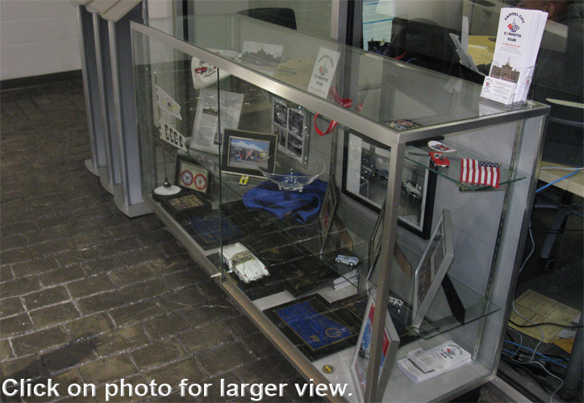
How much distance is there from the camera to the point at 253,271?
255cm

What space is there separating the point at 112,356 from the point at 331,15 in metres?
1.91

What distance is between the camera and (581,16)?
6.24 ft

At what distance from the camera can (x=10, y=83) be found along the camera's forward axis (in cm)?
612

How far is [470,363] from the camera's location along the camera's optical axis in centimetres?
216

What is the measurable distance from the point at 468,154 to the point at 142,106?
2185 mm

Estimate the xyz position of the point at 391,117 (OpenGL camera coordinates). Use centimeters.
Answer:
(29, 24, -159)

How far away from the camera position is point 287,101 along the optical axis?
7.06ft

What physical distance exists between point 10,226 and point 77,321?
46.7 inches

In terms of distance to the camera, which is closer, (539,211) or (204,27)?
(539,211)

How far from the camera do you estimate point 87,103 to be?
13.2 feet

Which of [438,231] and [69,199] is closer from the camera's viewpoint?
[438,231]

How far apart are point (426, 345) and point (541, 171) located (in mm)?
794

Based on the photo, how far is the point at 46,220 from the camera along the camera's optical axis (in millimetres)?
3572

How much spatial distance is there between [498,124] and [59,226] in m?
2.84

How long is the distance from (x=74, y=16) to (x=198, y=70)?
444 centimetres

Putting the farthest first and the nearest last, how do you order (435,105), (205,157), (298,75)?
1. (205,157)
2. (298,75)
3. (435,105)

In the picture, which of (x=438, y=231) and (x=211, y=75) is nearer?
(x=438, y=231)

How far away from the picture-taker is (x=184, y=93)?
291 cm

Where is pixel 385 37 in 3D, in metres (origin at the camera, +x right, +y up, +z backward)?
(0.44, 0.78, -2.61)

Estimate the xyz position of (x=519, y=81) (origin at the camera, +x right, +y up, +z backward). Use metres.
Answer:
(0.68, 0.36, -1.65)

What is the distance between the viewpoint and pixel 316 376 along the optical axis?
6.75 ft

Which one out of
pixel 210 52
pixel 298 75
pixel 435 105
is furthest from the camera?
pixel 210 52
